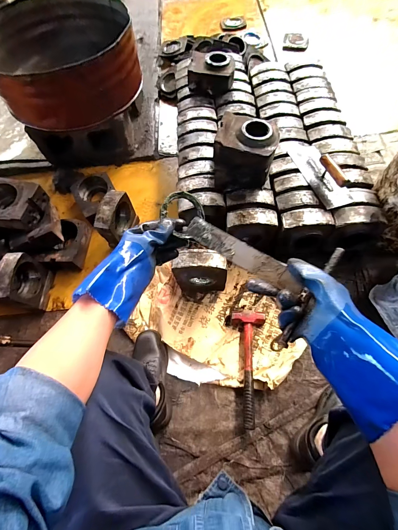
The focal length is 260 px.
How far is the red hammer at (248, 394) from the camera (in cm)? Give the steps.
Edge pixels: (247, 310), (247, 431)
Physical span parallel to the image plane ≈ 35.5 cm
Span in the image = 431 − 310 = 121 px
Depth = focal length × physical span / span in the image = 260 × 35.5 / 121 = 76.3 cm
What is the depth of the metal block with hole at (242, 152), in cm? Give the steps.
Edge pixels: (230, 112), (230, 191)
Physical span parallel to the image plane ≈ 24.9 cm
Span in the image = 191 − 112 = 79 px
Depth = focal length × physical span / span in the image = 260 × 24.9 / 79 = 81.9 cm
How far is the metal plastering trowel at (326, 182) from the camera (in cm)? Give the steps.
Edge pixels: (294, 142), (342, 207)
Physical span parallel to the image plane ≈ 25.4 cm
Span in the image = √((342 − 294)² + (207 − 142)²) = 81 px
Depth = focal length × physical span / span in the image = 260 × 25.4 / 81 = 81.5 cm
